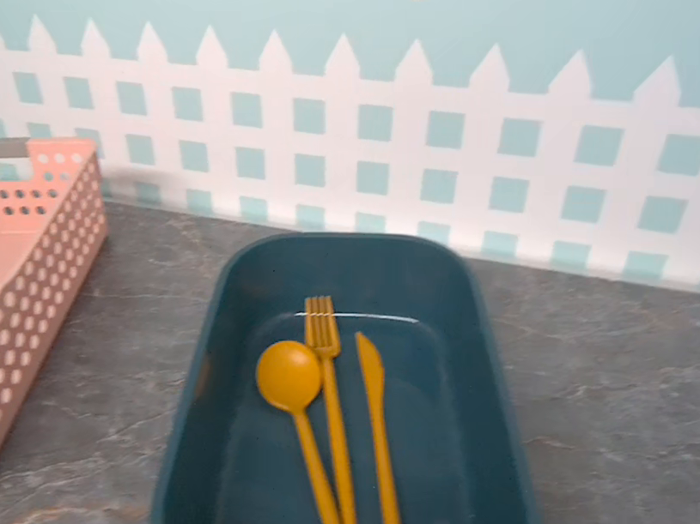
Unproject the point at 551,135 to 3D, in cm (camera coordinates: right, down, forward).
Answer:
(16.1, -9.7, 48.0)

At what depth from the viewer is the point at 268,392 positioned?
363 millimetres

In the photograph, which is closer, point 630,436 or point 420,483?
point 420,483

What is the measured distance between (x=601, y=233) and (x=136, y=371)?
39.6cm

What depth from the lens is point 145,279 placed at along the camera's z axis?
18.52 inches

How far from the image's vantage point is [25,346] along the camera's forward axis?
0.364 metres

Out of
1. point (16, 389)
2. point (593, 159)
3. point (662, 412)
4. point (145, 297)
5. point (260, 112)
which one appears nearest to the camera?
point (16, 389)

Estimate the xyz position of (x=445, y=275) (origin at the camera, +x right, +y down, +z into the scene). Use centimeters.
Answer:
(6.2, 0.8, 39.5)

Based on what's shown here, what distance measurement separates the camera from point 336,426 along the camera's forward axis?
35.1 centimetres

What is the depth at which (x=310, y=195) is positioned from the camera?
1.835 ft

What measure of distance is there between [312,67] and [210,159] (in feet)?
0.464

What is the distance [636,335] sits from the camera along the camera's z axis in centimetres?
43.5

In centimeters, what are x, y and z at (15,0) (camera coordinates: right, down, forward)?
(-31.8, -23.3, 52.2)

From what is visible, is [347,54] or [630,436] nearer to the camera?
[630,436]

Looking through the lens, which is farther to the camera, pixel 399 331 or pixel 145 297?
pixel 145 297

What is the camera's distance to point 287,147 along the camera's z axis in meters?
0.539

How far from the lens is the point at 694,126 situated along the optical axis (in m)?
0.453

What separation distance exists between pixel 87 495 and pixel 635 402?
33.9 cm

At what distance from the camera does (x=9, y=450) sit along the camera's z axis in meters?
0.336

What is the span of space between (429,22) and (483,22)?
4.2 cm

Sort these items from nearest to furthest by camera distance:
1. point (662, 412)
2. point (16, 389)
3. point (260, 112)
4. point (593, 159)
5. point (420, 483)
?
point (420, 483)
point (16, 389)
point (662, 412)
point (593, 159)
point (260, 112)

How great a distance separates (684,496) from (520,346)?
127 millimetres

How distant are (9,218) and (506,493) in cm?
46.9
